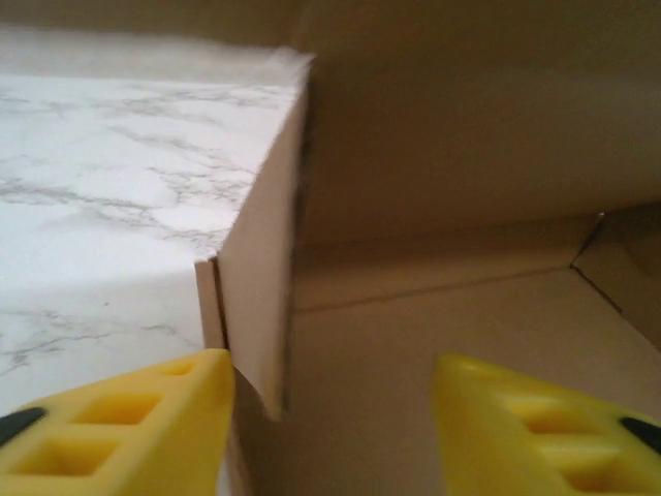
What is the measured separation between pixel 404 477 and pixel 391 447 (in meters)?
0.01

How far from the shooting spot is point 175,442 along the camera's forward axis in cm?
6.3

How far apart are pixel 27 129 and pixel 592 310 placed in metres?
0.47

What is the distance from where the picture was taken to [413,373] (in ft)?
0.72

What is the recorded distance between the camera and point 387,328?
0.24 meters

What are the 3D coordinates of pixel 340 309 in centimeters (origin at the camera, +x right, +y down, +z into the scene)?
(0.7, 3.8, 24.6)

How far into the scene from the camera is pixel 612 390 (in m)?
0.23

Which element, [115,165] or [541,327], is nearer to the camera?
[541,327]

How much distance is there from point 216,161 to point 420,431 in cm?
26.7

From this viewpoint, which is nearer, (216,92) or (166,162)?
(166,162)

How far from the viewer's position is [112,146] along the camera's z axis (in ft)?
1.13

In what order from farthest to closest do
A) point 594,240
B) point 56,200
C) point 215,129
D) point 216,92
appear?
1. point 216,92
2. point 215,129
3. point 594,240
4. point 56,200

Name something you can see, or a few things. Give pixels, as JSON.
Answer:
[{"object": "short side wall", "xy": [263, 269]}]

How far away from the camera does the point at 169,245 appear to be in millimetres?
267

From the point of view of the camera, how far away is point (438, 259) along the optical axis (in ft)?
0.86

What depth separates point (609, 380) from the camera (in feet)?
0.77

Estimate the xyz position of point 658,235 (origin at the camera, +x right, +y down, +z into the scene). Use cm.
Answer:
(22.0, -0.7, 26.8)

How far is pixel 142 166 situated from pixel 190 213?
7.4cm
